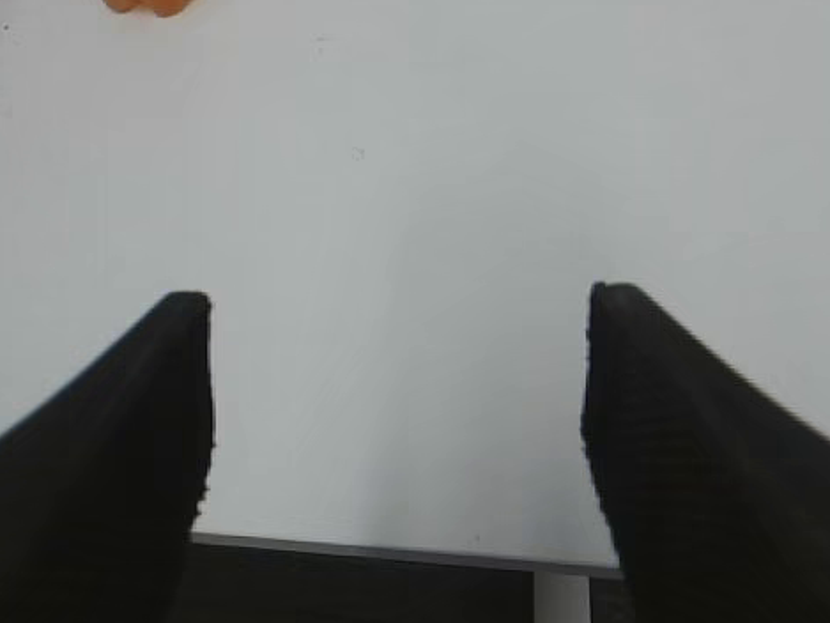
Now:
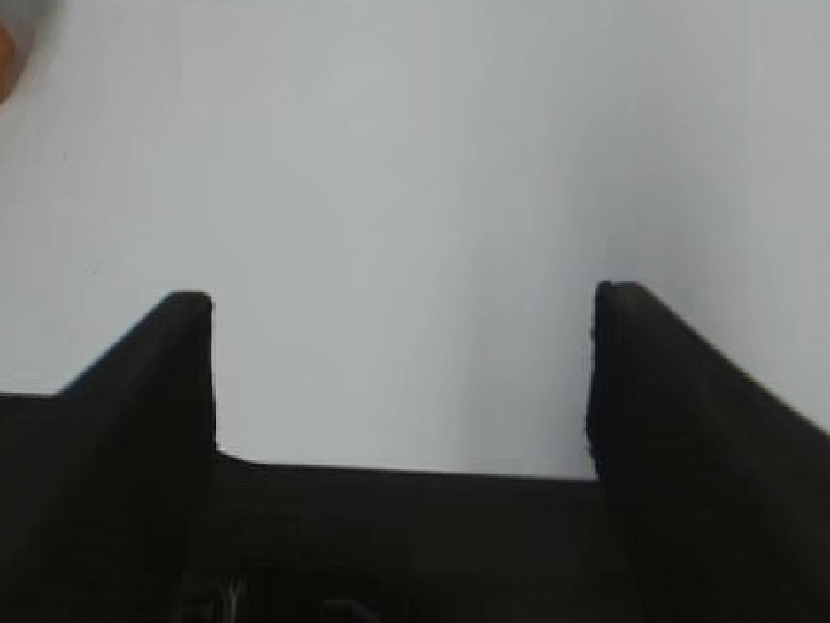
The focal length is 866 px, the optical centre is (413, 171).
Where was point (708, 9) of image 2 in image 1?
[629, 101]
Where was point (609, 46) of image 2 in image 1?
[537, 125]
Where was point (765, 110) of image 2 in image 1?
[681, 191]
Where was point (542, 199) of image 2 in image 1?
[468, 256]
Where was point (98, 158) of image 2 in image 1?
[13, 189]
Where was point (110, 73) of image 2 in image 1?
[39, 112]
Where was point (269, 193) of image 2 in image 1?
[192, 234]
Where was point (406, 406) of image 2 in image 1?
[315, 452]
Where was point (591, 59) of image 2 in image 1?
[521, 134]
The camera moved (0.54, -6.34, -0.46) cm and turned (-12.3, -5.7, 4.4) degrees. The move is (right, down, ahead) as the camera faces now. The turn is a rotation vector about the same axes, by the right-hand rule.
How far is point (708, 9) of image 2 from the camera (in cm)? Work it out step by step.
In image 1: (629, 101)
Lens distortion: small
Corrected for the turn = (629, 101) rotated by (12.3, 5.7, -4.4) degrees = (721, -119)
Disparity in y = -119 - 9 = -128 px
Pixels from centre = -119 - 171 = -290 px
Depth = (focal length × move down - pixels from centre × move ahead) / disparity = (866 × (-6.34) - (-290) × (-0.46)) / (-128) = (-5490.44 - 133.4) / (-128) = -5623.84 / (-128) = 43.9 cm
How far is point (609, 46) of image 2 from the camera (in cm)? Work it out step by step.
In image 1: (537, 125)
Lens distortion: small
Corrected for the turn = (537, 125) rotated by (12.3, 5.7, -4.4) degrees = (622, -83)
Disparity in y = -83 - 46 = -129 px
Pixels from centre = -83 - 171 = -254 px
Depth = (focal length × move down - pixels from centre × move ahead) / disparity = (866 × (-6.34) - (-254) × (-0.46)) / (-129) = (-5490.44 - 116.84) / (-129) = -5607.28 / (-129) = 43.5 cm
